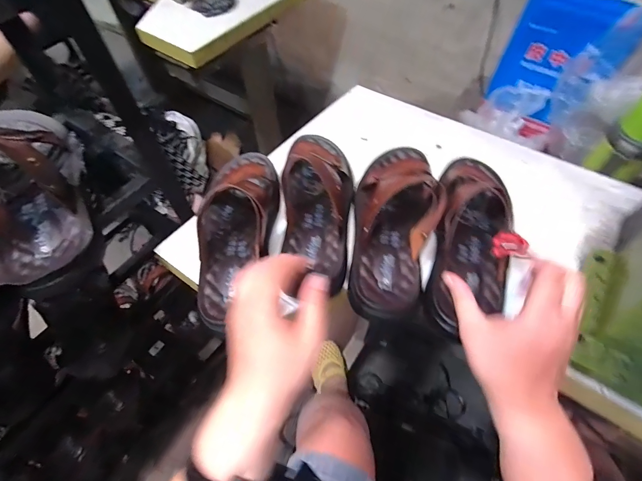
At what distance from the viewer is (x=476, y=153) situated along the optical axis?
0.596m

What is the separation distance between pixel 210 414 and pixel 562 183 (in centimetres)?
60.6

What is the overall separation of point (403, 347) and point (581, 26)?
885 mm

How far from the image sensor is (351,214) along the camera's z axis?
20.09 inches

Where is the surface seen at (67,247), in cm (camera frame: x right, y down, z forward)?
(-27.4, 0.7, 36.3)

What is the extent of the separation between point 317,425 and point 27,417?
43.4 cm

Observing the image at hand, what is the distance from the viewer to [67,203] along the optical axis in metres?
0.379

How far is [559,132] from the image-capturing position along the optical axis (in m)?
0.793

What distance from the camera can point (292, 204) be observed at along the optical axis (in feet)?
1.652

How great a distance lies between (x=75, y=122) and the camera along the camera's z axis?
0.516 meters

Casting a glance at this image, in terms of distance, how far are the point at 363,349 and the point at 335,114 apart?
2.315 ft

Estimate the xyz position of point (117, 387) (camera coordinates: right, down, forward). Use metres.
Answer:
(-0.427, 0.309, 0.705)

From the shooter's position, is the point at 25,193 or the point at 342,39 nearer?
the point at 25,193

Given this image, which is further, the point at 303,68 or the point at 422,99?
the point at 303,68

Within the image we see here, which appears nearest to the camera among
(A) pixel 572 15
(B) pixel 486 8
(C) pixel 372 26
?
(A) pixel 572 15

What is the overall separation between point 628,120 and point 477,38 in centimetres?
58.2

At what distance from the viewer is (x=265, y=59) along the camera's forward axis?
1.217 m

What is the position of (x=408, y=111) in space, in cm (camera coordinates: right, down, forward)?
(17.6, -25.9, 67.2)

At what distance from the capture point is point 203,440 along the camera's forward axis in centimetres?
28.4

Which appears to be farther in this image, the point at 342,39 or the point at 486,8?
the point at 342,39

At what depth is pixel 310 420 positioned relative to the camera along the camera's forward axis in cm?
59.6

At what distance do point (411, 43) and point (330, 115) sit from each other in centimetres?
74.1

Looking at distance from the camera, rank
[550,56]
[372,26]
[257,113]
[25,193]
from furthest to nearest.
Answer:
[257,113] → [372,26] → [550,56] → [25,193]
